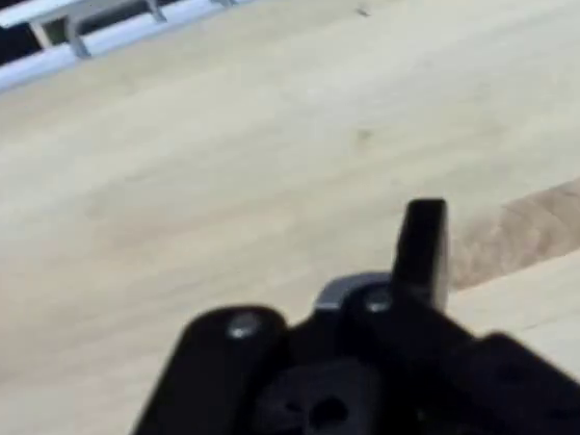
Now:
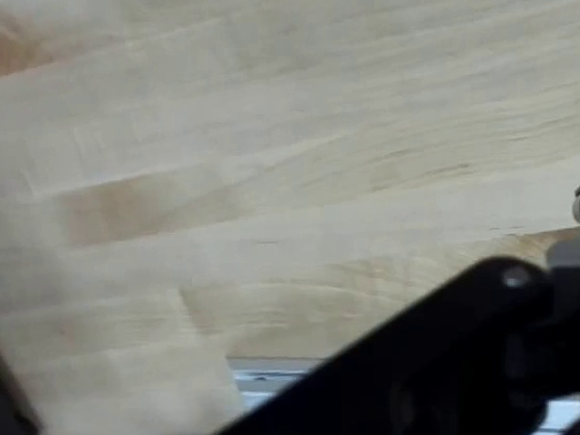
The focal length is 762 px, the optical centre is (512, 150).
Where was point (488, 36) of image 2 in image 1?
hidden
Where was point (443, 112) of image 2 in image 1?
hidden
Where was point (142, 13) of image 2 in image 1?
out of view
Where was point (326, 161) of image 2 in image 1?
out of view
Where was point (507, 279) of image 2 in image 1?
on the gripper
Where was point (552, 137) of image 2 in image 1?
hidden
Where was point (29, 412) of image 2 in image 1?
out of view
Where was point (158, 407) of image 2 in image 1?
out of view
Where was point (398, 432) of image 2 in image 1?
on the gripper
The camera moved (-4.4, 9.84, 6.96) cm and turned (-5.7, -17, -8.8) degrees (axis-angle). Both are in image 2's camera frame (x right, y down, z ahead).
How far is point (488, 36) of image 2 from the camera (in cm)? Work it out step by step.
Same point in image 1: hidden, so can't triangulate
Estimated depth ≈ 40.8 cm
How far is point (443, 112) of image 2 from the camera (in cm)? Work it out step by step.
Same point in image 1: hidden, so can't triangulate
Estimated depth ≈ 43.2 cm
